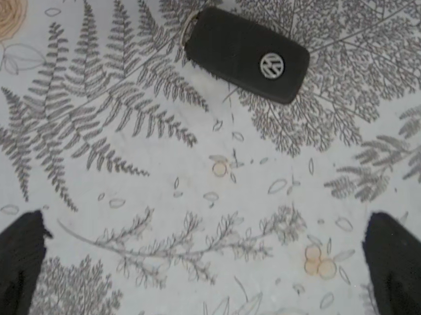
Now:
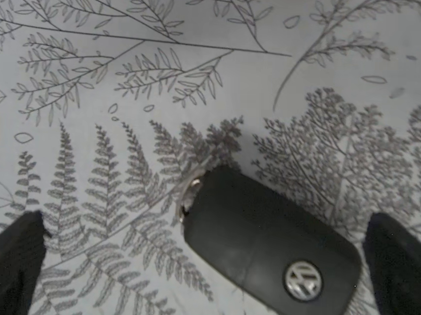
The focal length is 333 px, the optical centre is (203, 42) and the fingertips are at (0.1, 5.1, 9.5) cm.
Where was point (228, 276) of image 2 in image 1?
[219, 74]
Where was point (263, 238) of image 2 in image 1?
[243, 40]
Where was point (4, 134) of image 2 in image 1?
[35, 11]
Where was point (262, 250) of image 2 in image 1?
[242, 48]
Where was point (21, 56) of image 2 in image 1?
out of view
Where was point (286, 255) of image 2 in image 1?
[259, 50]
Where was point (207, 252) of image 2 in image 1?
[204, 60]
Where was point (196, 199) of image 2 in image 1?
[192, 30]
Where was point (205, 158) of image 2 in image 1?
[197, 10]
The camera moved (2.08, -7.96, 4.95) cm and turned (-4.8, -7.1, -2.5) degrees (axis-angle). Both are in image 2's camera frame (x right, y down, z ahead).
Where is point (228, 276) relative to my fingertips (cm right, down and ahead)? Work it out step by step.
Match in image 1: (219, 74)
Lens distortion: small
Without the rotation = (219, 74) rotated by (4.8, 7.1, 2.5) degrees = (260, 48)
Disparity in y = 48 − 276 = -228 px
Pixels from centre = 48 − 42 = 6 px
Depth = (focal length × move down − pixels from centre × move ahead) / disparity = (333 × (-7.96) − 6 × 4.95) / (-228) = (-2650.68 − 29.7) / (-228) = -2680.38 / (-228) = 11.8 cm
Right of the camera ≈ 0.9 cm
Down from the camera ≈ 7.8 cm
From the fingertips = (right, down, depth) − fingertips = (0.9, 7.8, 11.8) − (0.1, 5.1, 9.5) = (0.8, 2.7, 2.3) cm
If I closed now, would that point be between the fingertips? no
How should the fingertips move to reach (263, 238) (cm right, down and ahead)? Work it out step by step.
Match in image 1: (243, 40)
Lens distortion: small
Without the rotation = (243, 40) rotated by (4.8, 7.1, 2.5) degrees = (287, 14)
Disparity in y = 14 − 238 = -224 px
Pixels from centre = 14 − 42 = -28 px
Depth = (focal length × move down − pixels from centre × move ahead) / disparity = (333 × (-7.96) − (-28) × 4.95) / (-224) = (-2650.68 − (-138.6)) / (-224) = -2512.08 / (-224) = 11.2 cm
Right of the camera ≈ 2.0 cm
Down from the camera ≈ 6.2 cm
From the fingertips = (right, down, depth) − fingertips = (2.0, 6.2, 11.2) − (0.1, 5.1, 9.5) = (1.9, 1.1, 1.7) cm
If I closed now, would that point be between the fingertips? maybe
